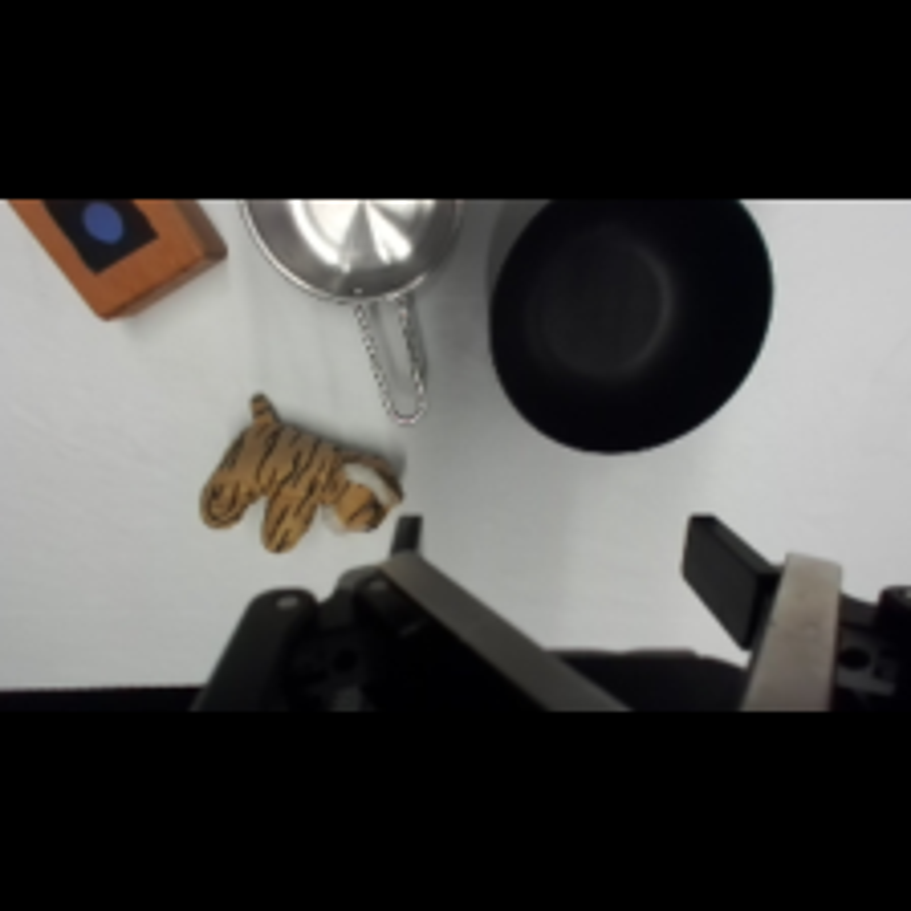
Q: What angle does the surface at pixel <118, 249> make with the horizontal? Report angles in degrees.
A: 1
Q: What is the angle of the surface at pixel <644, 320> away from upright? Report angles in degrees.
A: 88
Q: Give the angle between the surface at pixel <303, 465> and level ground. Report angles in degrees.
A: 36
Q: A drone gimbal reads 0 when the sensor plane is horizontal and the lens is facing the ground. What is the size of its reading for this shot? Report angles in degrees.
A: 20
